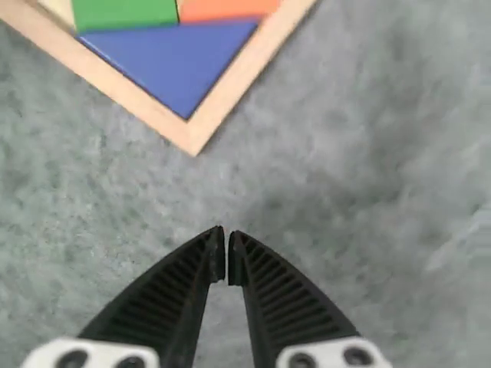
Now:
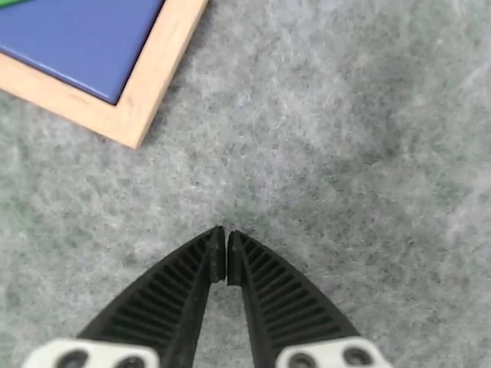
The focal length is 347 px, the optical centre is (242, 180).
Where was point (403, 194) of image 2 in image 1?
[395, 231]
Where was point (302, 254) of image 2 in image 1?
[305, 264]
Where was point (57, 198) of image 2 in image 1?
[121, 182]
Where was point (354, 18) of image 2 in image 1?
[386, 83]
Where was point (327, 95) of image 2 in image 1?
[351, 140]
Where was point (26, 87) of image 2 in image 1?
[119, 91]
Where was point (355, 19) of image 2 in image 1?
[387, 84]
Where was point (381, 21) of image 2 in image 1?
[407, 89]
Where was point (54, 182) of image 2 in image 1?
[122, 169]
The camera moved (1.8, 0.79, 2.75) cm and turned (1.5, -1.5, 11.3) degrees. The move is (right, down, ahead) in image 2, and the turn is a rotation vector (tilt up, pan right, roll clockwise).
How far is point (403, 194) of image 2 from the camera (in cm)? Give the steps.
Match in image 1: (395, 231)
Lens distortion: small
With the camera's turn undone = (395, 231) rotated by (-1.5, 1.5, -11.3) degrees = (414, 209)
Parallax in y = 209 - 194 = 15 px
Pixels from centre = 209 - 180 = 29 px
Depth = (focal length * move down - pixels from centre * move ahead) / parallax = (347 * 0.79 - 29 * 2.75) / 15 = (274.13 - 79.75) / 15 = 194.38 / 15 = 13.0 cm
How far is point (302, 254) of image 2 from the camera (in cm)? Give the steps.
Match in image 1: (305, 264)
Lens distortion: small
With the camera's turn undone = (305, 264) rotated by (-1.5, 1.5, -11.3) degrees = (331, 259)
Parallax in x = 331 - 302 = 29 px
Pixels from centre = 331 - 242 = 89 px
Depth = (focal length * move right - pixels from centre * move ahead) / parallax = (347 * 1.8 - 89 * 2.75) / 29 = (624.6 - 244.75) / 29 = 379.85 / 29 = 13.1 cm
